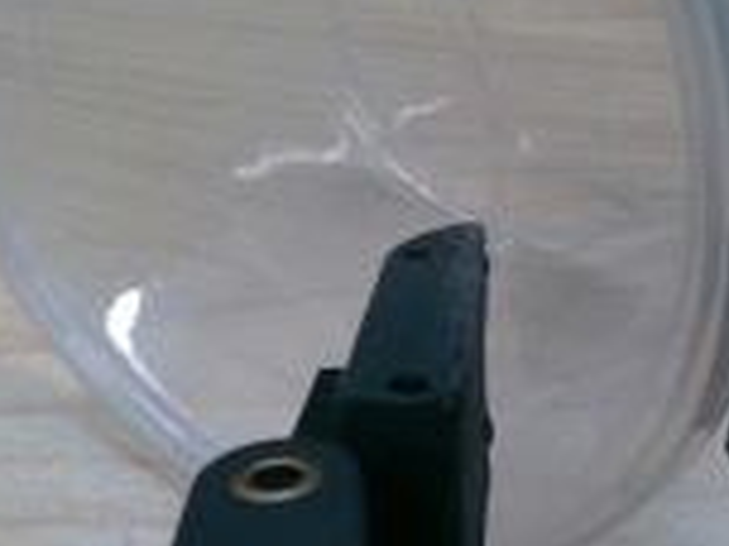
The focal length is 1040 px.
<question>How far back is the point at (83, 337) relative to the point at (386, 390), as seen by the camera?</question>
<answer>9.2 cm</answer>
<question>How far back is the point at (697, 471) relative to the point at (386, 476), as seen by the camera?</question>
<answer>6.9 cm</answer>
<question>Is the separation between the point at (127, 495) and the camera under 7 cm?</question>
<answer>no</answer>
